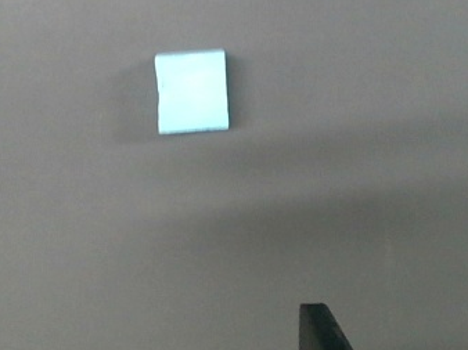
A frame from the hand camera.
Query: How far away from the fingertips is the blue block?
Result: 29.5 centimeters
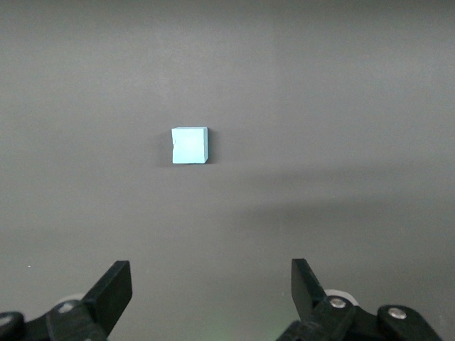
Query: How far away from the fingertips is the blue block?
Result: 35.3 centimeters
